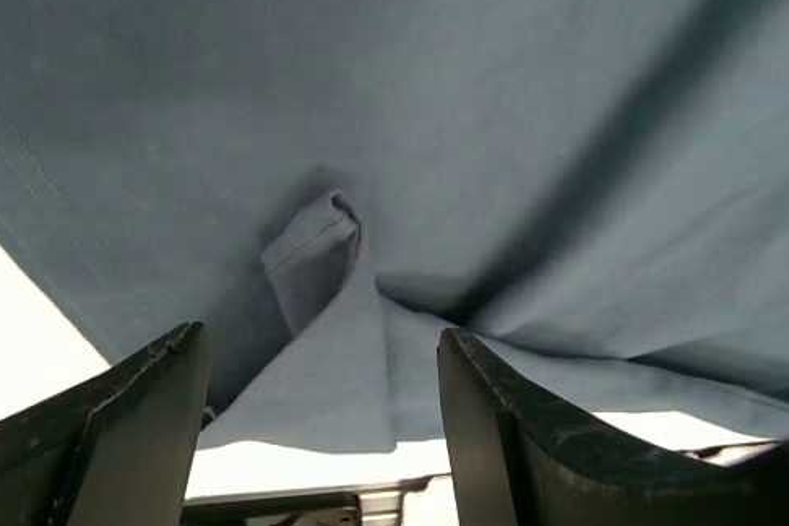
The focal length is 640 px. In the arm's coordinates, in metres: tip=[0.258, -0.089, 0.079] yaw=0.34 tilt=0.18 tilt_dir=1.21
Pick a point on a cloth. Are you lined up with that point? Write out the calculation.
Cloth: pixel (585, 96)
Spot straight below the gripper: (305, 202)
Error right in the image ≈ 0.082 m
Error up in the image ≈ 0.026 m
Image right, in the arm's axes = (cos(yaw), sin(yaw)) = (cos(0.34), sin(0.34)) = (0.943, 0.333)
Image up, in the arm's axes = (-sin(yaw), cos(yaw)) = (-0.333, 0.943)
Move = error right × image right + error up × image up = 0.082 × (0.943, 0.333) + 0.026 × (-0.333, 0.943) = (0.069, 0.052) m
New position = tip + move = (0.258, -0.089) + (0.069, 0.052) = (0.327, -0.037) m
Distance to move = √(0.069² + 0.052²) = 0.086 m
Lined up (within 0.02 m)? 0.086 ≥ 0.02, so no
